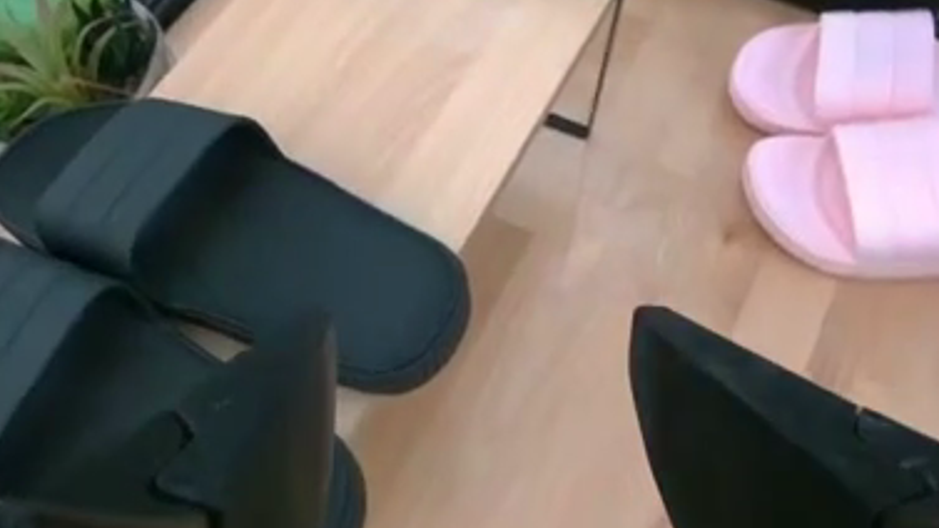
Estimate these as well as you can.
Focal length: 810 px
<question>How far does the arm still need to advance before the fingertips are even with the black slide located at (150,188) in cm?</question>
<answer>approx. 22.8cm</answer>
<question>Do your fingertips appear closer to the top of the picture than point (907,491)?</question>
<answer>yes</answer>
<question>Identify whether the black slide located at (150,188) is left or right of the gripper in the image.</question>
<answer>left</answer>
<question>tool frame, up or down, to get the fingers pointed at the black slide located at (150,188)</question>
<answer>down</answer>
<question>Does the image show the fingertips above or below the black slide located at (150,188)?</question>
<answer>below</answer>
